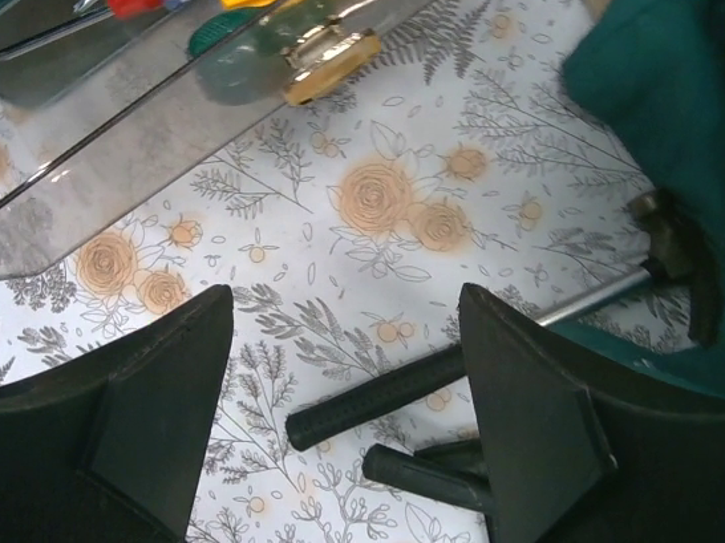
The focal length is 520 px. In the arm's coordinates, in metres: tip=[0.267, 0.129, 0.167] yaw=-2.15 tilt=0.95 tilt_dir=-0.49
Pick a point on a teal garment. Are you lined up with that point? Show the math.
Teal garment: at (675, 65)
Spot straight below the gripper: (382, 281)
Error right in the picture ≈ 0.138 m
Error up in the picture ≈ 0.098 m
Picture right, in the arm's axes = (cos(yaw), sin(yaw)) = (cos(-2.15), sin(-2.15)) = (-0.547, -0.837)
Picture up, in the arm's axes = (-sin(yaw), cos(yaw)) = (0.837, -0.547)
Move = error right · picture right + error up · picture up = 0.138 · (-0.547, -0.837) + 0.098 · (0.837, -0.547) = (0.007, -0.169) m
New position = tip + move = (0.267, 0.129) + (0.007, -0.169) = (0.274, -0.040) m
Distance to move = √(0.007² + (-0.169)²) = 0.169 m
Lined up (within 0.02 m)? 0.169 ≥ 0.02, so no
